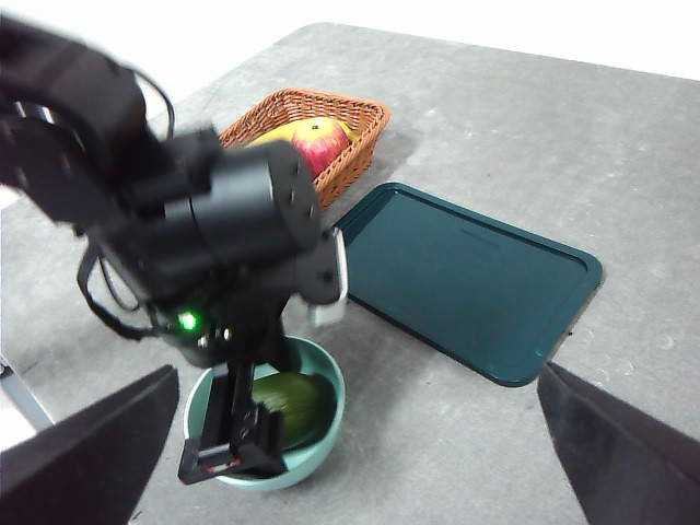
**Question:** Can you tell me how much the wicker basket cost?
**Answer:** No, I can't tell what the basket cost just by looking at it.

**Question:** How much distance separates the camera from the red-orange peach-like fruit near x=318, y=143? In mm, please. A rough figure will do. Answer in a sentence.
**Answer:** The distance between the lens and the red-orange peach-like fruit near x=318, y=143 is 569 millimetres.

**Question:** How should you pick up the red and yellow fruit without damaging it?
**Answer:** I should close my gripper gently around its sides and lift slowly so it doesn't bruise.

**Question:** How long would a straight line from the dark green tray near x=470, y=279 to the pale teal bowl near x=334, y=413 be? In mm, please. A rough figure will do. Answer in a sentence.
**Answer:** From the dark green tray near x=470, y=279 to the pale teal bowl near x=334, y=413 it is 188 millimetres.

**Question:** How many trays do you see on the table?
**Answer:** There is one tray on the table.

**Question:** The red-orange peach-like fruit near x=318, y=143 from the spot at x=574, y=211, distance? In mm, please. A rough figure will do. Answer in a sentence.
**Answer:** The estimated distance from the spot at x=574, y=211 to the red-orange peach-like fruit near x=318, y=143 is 289 millimetres.

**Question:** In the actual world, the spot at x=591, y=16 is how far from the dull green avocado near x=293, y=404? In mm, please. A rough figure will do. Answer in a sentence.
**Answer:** A straight line from the spot at x=591, y=16 to the dull green avocado near x=293, y=404 would be 653 millimetres long.

